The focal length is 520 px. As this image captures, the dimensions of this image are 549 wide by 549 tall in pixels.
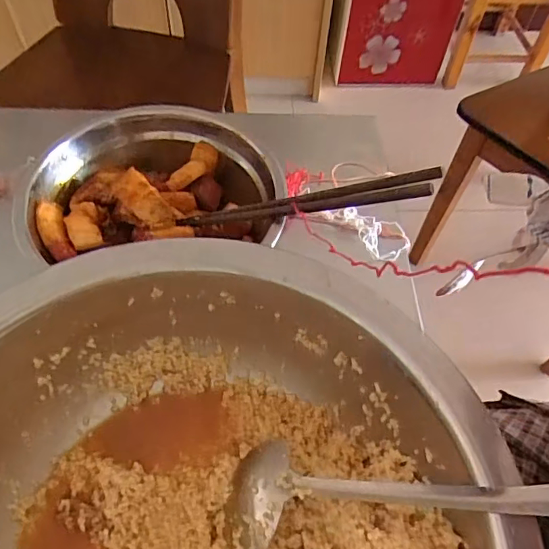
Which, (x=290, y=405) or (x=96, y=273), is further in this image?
(x=290, y=405)

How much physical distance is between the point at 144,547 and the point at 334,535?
115 mm

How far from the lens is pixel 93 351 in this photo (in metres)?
0.337

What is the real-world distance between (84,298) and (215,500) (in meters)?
0.146

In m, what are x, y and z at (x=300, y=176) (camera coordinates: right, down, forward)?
(0.023, -0.089, 0.476)

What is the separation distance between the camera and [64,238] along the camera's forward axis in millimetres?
385

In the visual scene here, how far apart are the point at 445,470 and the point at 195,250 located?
0.620 feet

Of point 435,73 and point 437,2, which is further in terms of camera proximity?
point 435,73

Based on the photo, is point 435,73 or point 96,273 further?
point 435,73

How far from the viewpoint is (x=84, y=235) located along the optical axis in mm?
391

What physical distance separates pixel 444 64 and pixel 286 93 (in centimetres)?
46.4

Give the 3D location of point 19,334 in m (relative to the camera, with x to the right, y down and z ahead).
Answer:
(-0.147, 0.035, 0.300)

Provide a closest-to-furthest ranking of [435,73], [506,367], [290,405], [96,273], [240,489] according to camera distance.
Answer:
[240,489]
[96,273]
[290,405]
[506,367]
[435,73]

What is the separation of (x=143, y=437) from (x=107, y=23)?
0.885 m

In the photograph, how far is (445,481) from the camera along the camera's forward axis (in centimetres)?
27.6

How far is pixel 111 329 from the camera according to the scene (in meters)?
0.335

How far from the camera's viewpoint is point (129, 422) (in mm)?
349

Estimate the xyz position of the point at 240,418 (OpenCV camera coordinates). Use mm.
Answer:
(-23, 97, 353)

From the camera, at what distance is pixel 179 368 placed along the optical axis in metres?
0.360

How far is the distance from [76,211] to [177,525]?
0.240 metres

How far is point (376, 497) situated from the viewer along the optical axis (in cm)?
26.1

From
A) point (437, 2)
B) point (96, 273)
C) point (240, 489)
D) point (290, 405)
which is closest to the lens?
point (240, 489)

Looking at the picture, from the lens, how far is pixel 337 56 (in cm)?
142.8
